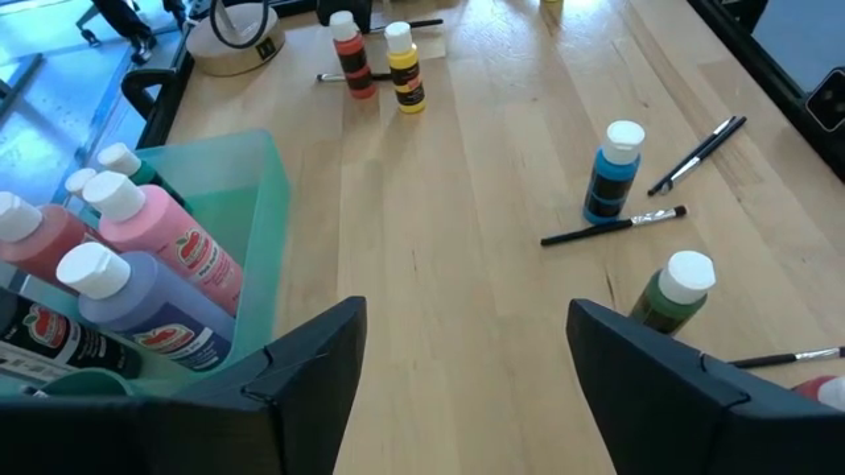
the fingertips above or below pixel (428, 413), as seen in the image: Above.
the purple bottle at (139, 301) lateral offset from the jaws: 18.3 cm to the left.
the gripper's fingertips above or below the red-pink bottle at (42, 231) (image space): Below.
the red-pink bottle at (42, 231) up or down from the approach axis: Down.
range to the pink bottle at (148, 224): 28.6 cm.
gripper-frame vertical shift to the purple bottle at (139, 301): 6.5 cm down.
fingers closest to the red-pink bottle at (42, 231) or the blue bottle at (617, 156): The blue bottle.
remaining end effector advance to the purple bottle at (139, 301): 13.0 cm.
